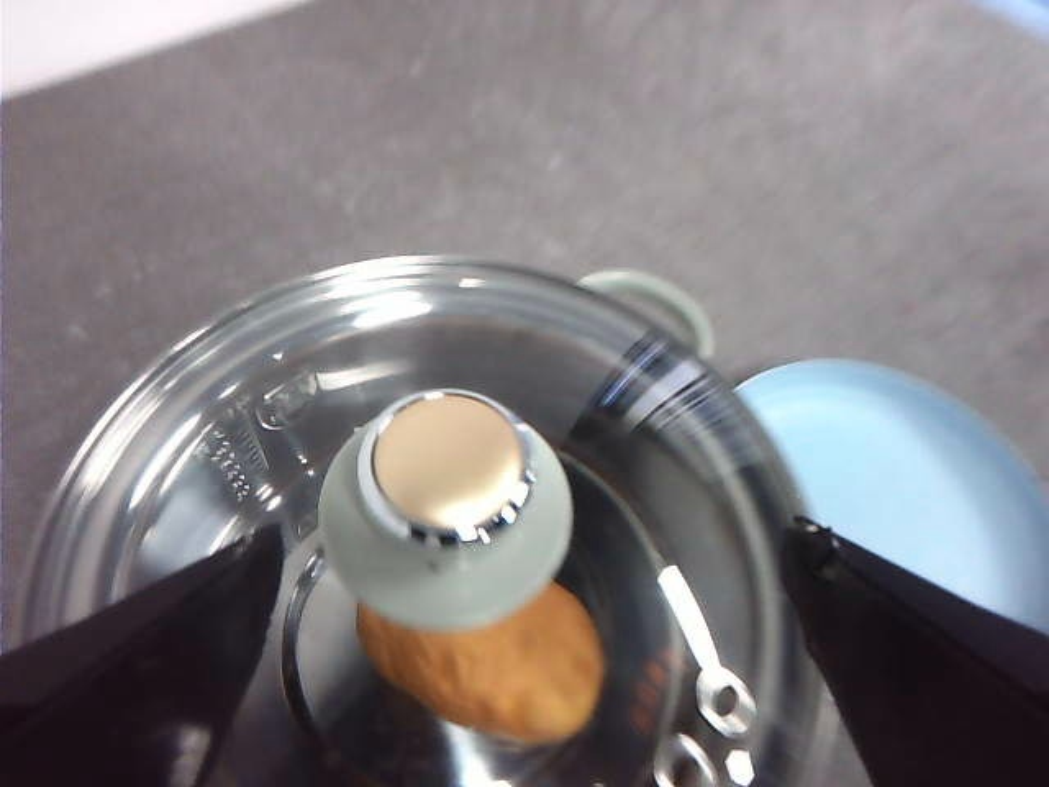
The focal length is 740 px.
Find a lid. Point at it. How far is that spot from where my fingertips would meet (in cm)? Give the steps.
Where the fingertips would meet: pixel (536, 544), depth ≈ 13.3 cm
Lid: pixel (217, 450), depth ≈ 27.3 cm
Forward = object depth - fingertip depth = 27.3 - 13.3 = 14.0 cm
Right of the fingertips ≈ -11.6 cm
Down from the fingertips ≈ -0.7 cm
Straight-line distance = sqrt(forward^2 + right^2 + down^2) = sqrt(14.0^2 + (-11.6)^2 + (-0.7)^2) = 18.2 cm
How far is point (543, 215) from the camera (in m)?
0.524
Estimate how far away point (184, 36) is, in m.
0.598
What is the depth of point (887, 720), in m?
0.104
